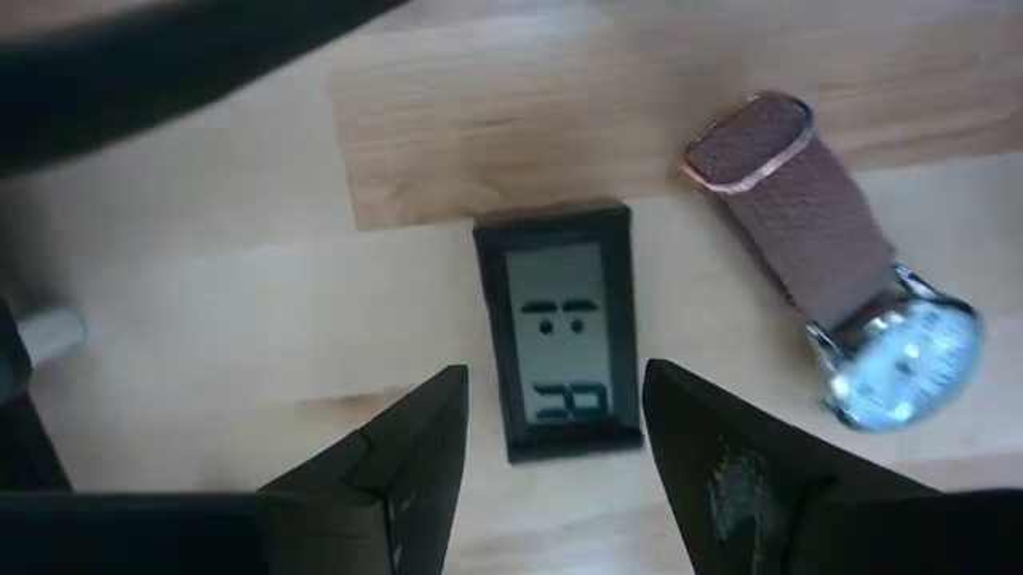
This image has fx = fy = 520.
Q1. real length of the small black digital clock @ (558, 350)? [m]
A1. I make the small black digital clock @ (558, 350) about 0.062 metres.

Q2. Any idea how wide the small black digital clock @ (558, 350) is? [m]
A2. I'd say 0.034 metres.

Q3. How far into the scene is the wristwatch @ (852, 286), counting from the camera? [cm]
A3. The wristwatch @ (852, 286) sits about 11.7 centimetres away.

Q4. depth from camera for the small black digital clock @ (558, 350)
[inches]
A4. It's about 4.9 inches away.

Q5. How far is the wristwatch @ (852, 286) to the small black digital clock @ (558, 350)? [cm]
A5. They're about 6.8 centimetres apart.

